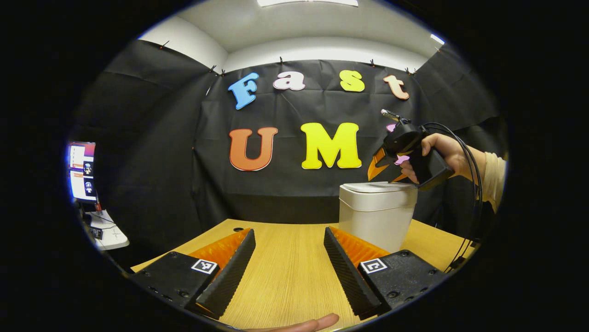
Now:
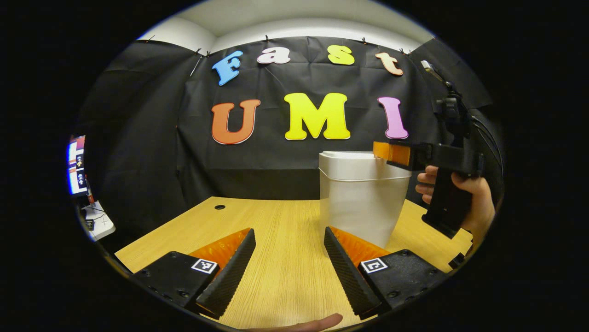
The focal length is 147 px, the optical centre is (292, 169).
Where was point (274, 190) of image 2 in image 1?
[290, 215]
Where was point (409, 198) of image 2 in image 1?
[416, 218]
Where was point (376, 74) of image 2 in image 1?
[384, 99]
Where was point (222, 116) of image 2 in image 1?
[240, 142]
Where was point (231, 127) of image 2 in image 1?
[249, 154]
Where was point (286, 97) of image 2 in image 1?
[302, 127]
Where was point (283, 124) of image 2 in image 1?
[300, 154]
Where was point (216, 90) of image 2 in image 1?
[233, 113]
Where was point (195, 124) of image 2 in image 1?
[212, 148]
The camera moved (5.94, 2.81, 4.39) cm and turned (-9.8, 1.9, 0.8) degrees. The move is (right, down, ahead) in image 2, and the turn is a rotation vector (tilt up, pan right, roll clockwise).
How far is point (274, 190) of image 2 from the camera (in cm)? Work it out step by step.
In image 1: (290, 215)
Lens distortion: too large to triangulate
Depth by eye ~ 74.0 cm
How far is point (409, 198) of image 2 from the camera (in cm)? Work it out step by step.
In image 1: (416, 218)
Lens distortion: too large to triangulate
Depth by eye ~ 67.9 cm
